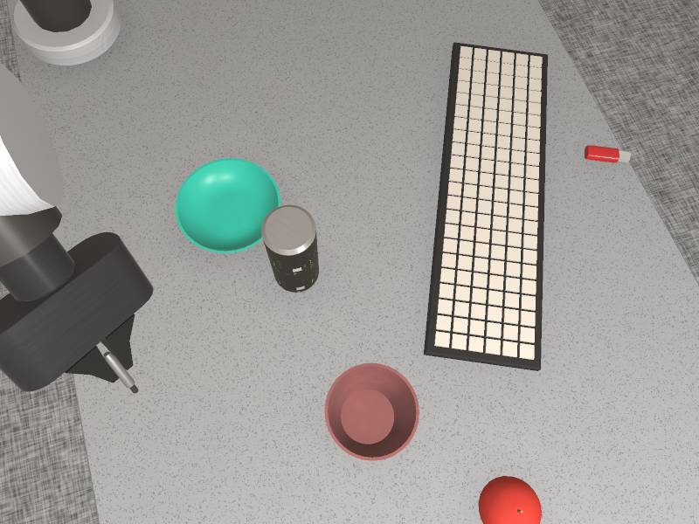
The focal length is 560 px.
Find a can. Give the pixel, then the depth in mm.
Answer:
[292, 247], 533 mm

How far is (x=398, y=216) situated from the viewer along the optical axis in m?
0.69

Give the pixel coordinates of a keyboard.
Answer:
(490, 210)

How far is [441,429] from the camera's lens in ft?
2.00

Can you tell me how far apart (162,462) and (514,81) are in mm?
636

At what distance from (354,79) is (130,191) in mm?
327

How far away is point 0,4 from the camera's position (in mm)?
1869

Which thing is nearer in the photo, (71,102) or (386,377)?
(386,377)

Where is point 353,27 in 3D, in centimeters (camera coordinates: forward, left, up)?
(78.9, -0.6, 33.0)

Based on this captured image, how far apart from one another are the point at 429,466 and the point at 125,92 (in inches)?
23.75

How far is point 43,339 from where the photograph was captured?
42.2 centimetres

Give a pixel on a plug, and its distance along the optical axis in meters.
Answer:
[121,371], 0.500 meters

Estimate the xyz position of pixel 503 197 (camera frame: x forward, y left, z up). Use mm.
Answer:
(688, -189, 79)

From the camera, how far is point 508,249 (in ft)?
2.18

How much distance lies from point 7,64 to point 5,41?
0.09 metres

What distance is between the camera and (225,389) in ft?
2.03

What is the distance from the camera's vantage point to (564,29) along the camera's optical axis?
190.5cm

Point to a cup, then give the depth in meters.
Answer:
(371, 411), 0.611 meters

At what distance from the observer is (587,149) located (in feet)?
2.37

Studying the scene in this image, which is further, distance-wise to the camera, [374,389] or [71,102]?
[71,102]

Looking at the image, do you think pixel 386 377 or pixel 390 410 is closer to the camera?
pixel 386 377
